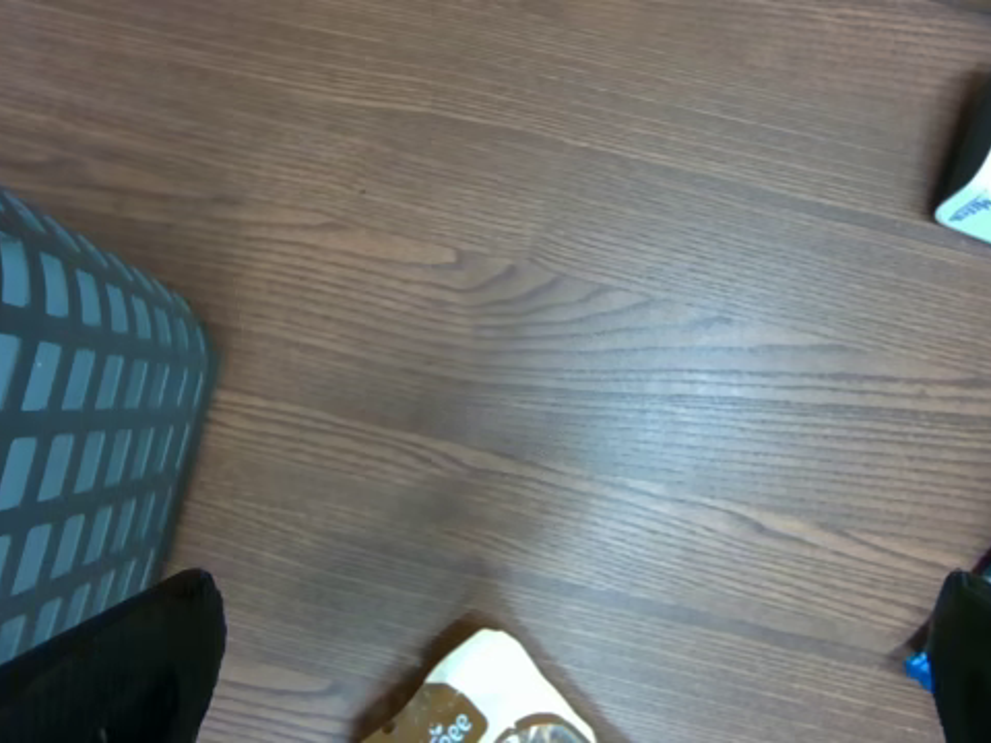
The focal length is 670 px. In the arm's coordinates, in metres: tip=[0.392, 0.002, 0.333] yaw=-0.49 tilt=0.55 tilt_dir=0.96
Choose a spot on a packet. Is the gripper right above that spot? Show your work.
Packet: at (488, 700)
Where the gripper would land: (526, 471)
Gap right in the picture ≈ -0.021 m
Gap up in the picture ≈ -0.135 m
Picture right, in the arm's axes = (cos(yaw), sin(yaw)) = (cos(-0.49), sin(-0.49)) = (0.882, -0.471)
Picture up, in the arm's axes = (-sin(yaw), cos(yaw)) = (0.471, 0.882)
Move = gap right · picture right + gap up · picture up = -0.021 · (0.882, -0.471) + (-0.135) · (0.471, 0.882) = (-0.082, -0.109) m
Goal = tip + move = (0.392, 0.002) + (-0.082, -0.109) = (0.310, -0.107) m
Distance to move = √((-0.082)² + (-0.109)²) = 0.136 m
Lined up (within 0.02 m)? 0.136 ≥ 0.02, so no
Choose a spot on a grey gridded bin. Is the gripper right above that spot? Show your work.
Grey gridded bin: at (56, 349)
Where the gripper would land: (526, 471)
Gap right in the picture ≈ -0.173 m
Gap up in the picture ≈ 0.052 m
Picture right, in the arm's axes = (cos(yaw), sin(yaw)) = (cos(-0.49), sin(-0.49)) = (0.882, -0.471)
Picture up, in the arm's axes = (-sin(yaw), cos(yaw)) = (0.471, 0.882)
Move = gap right · picture right + gap up · picture up = -0.173 · (0.882, -0.471) + 0.052 · (0.471, 0.882) = (-0.128, 0.127) m
Goal = tip + move = (0.392, 0.002) + (-0.128, 0.127) = (0.264, 0.129) m
Distance to move = √((-0.128)² + 0.127²) = 0.180 m
Lined up (within 0.02 m)? 0.180 ≥ 0.02, so no
